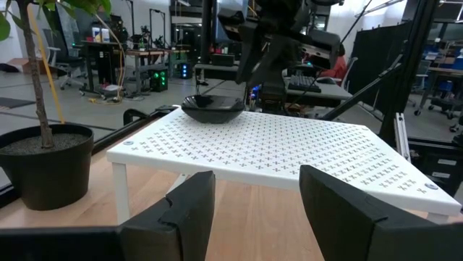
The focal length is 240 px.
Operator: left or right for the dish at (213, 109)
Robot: Easy: left.
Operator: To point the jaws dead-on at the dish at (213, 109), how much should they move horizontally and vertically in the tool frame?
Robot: It's 4.0 centimetres left and 2.7 centimetres down in the gripper's frame.
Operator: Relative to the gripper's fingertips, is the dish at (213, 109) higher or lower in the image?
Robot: In the image, the dish at (213, 109) appears higher than the gripper's fingertips.
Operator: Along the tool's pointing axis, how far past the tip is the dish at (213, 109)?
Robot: About 22.9 centimetres.
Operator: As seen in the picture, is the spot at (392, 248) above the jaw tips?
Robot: No.
